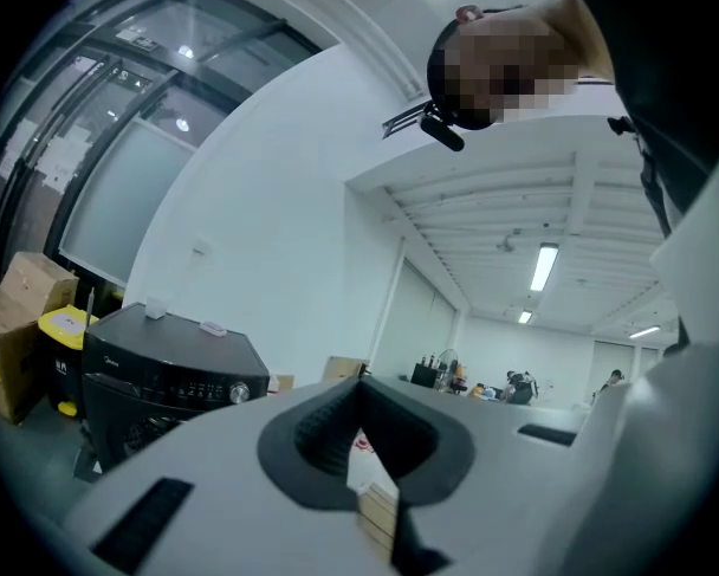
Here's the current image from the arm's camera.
3m: is the point at 334,176 farther than that from the camera?
Answer:
No
If I drew a straight line from the point at 316,250 to the point at 318,176, how long would it be?
Answer:
Roughly 0.67m in a straight line.
What is the Euclidean distance between the point at 260,167 and the point at 334,176?
Answer:
About 0.69m.
